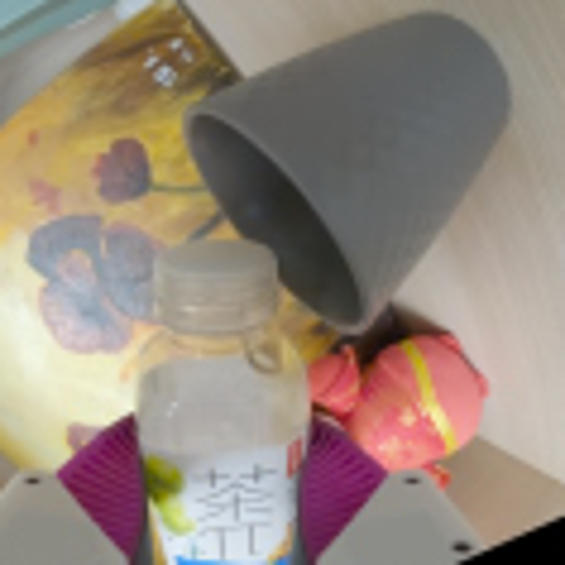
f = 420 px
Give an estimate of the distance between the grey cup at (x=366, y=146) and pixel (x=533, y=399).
27.2cm

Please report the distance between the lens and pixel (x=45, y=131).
26.5cm

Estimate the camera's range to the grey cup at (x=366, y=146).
9.7cm

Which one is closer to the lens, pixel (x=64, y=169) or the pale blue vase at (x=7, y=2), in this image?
the pale blue vase at (x=7, y=2)

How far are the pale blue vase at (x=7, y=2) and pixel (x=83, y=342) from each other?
27.3cm

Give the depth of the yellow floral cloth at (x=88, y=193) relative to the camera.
28.6cm

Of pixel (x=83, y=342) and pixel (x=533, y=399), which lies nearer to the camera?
pixel (x=533, y=399)

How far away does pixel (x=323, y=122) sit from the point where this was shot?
9.6cm

